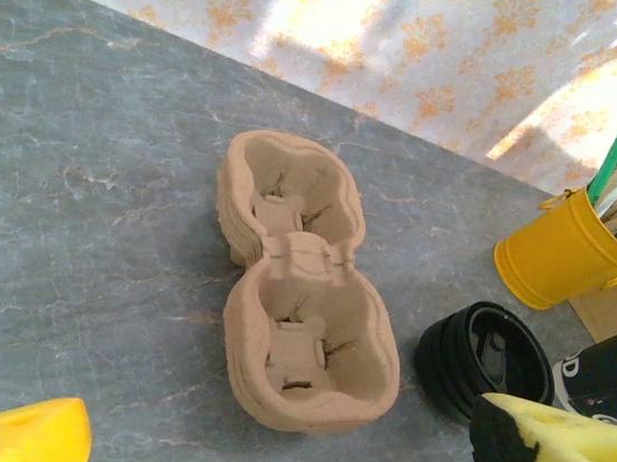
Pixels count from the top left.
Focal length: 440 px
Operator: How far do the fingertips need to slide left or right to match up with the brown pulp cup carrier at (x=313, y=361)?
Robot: 2.5 centimetres right
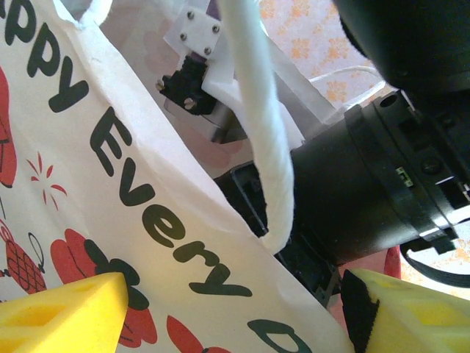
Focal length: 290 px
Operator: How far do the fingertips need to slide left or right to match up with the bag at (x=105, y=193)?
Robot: 3.9 centimetres left
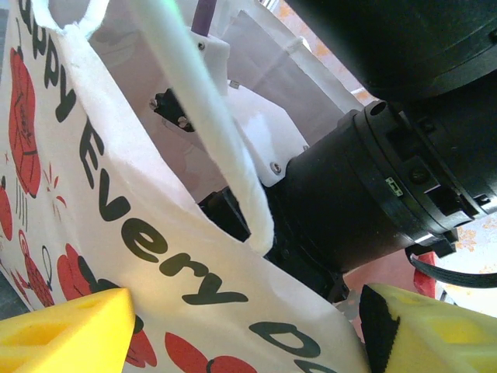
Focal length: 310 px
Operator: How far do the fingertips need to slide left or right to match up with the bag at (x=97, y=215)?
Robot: 4.5 centimetres left
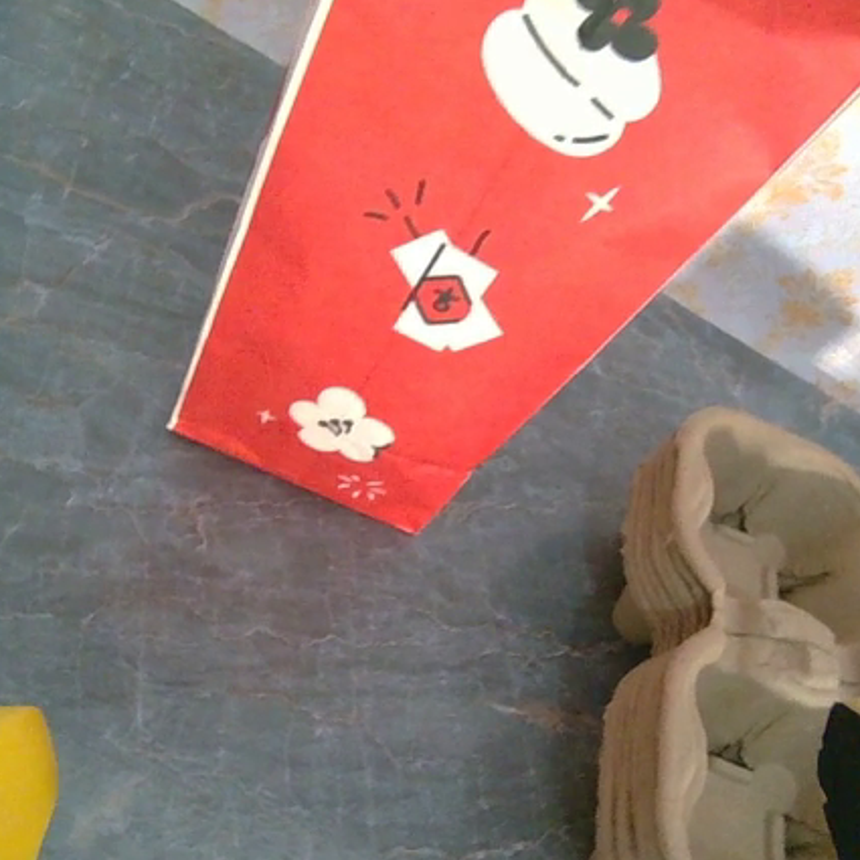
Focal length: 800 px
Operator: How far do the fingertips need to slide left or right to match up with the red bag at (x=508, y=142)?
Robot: 1.8 centimetres right
